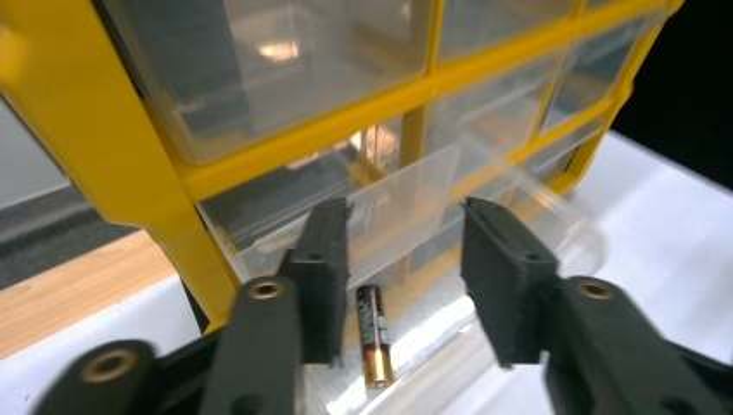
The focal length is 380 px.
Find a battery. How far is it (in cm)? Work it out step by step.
Location: (372, 322)
Opposite edges: (366, 285), (380, 386)
Size in pixels = √((380 - 366)² + (386 - 285)²) = 102 px
Real size ≈ 5.0 cm
Distance = focal length × real size / size in pixels = 380 × 5.0 / 102 = 18.6 cm
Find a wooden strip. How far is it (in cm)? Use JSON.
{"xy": [87, 284], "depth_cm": 35.6}
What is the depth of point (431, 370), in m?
0.293
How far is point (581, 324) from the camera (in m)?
0.061
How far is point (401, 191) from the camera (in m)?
0.174
